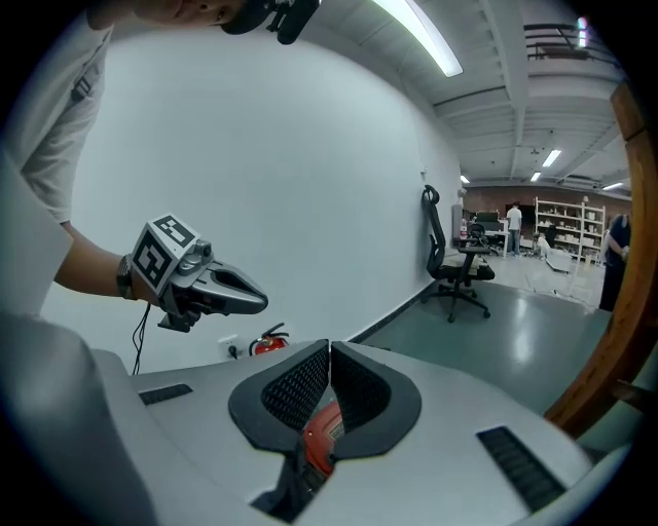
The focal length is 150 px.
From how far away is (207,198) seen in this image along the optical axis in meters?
0.452

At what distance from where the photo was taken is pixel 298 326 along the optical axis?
75.7 cm

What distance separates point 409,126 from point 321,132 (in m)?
1.062

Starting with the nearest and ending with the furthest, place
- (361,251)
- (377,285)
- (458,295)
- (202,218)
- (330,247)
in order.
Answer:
1. (202,218)
2. (330,247)
3. (361,251)
4. (377,285)
5. (458,295)

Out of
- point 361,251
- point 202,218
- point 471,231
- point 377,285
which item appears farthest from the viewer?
point 471,231

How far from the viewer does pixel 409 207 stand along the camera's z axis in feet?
3.832

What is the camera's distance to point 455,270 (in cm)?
106.4

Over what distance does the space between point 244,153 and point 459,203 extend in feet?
8.890

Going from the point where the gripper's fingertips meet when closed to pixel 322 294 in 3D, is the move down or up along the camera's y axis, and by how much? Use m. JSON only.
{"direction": "down", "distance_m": 0.110}

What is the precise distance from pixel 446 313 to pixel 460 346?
428 mm

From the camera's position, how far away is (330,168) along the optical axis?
715 millimetres

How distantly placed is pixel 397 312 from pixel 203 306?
4.628ft

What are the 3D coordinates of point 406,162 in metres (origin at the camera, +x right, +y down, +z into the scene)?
(0.617, -0.832, 1.080)

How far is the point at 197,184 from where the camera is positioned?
16.60 inches

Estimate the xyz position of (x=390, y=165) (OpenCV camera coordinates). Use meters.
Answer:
(0.417, -0.698, 0.967)

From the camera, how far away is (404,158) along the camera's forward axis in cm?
105.7

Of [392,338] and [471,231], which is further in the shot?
[471,231]

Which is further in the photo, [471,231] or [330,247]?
[471,231]

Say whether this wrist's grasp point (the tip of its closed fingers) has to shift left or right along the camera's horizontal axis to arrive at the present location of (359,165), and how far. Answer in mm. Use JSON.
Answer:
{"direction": "right", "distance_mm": 168}

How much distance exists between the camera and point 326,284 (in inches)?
32.00

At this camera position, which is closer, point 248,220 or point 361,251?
point 248,220

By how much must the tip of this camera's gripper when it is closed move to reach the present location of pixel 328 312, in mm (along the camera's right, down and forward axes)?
(-11, 225, 745)

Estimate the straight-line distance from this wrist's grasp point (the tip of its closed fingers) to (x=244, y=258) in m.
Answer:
0.576

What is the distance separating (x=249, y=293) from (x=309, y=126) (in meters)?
0.818

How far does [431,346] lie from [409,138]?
1.720 metres

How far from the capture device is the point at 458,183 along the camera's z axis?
2.038 meters

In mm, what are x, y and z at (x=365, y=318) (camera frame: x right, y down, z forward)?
(239, 394, 1053)
